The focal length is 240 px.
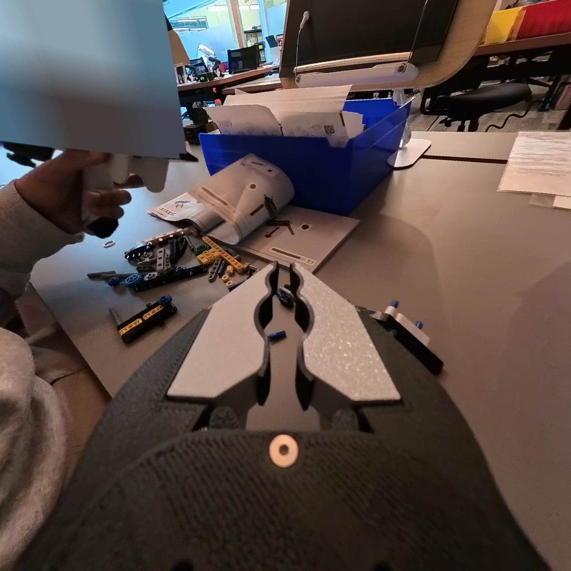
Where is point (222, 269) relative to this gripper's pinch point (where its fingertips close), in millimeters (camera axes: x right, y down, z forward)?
(-76, -4, 137)

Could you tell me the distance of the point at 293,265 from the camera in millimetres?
137

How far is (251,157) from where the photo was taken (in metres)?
0.356

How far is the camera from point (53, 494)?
15.9 centimetres

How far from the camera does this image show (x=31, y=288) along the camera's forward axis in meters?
0.338

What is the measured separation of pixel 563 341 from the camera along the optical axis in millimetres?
176

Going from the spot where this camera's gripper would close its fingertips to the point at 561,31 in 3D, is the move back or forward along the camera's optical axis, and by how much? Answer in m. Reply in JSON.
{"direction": "forward", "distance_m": 0.867}

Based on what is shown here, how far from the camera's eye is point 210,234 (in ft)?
1.157

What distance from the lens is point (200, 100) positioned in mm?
2384

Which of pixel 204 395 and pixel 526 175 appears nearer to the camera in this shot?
pixel 204 395

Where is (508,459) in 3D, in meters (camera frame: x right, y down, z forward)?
(0.125, 0.097, 0.134)

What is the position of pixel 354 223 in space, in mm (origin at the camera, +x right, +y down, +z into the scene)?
(91, -82, 319)

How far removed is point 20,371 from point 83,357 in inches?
1.92

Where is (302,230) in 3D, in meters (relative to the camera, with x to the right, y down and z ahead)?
(0.023, -0.075, 0.326)

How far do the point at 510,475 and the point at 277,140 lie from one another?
37.5 centimetres

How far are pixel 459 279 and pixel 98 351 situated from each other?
354 millimetres

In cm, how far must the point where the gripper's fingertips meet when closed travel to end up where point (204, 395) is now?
10.1

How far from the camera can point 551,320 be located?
0.620ft

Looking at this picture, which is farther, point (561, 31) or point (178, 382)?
point (561, 31)

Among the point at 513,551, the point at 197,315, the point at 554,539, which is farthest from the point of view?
the point at 554,539

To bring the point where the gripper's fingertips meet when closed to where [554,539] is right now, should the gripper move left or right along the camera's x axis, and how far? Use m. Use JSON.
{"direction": "right", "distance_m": 0.126}

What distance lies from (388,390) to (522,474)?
0.138 m

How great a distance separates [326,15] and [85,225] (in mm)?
489

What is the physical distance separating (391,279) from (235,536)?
0.787ft

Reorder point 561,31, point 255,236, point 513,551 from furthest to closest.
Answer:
1. point 561,31
2. point 255,236
3. point 513,551

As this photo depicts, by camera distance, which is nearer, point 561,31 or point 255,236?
point 255,236

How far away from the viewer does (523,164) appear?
378 mm
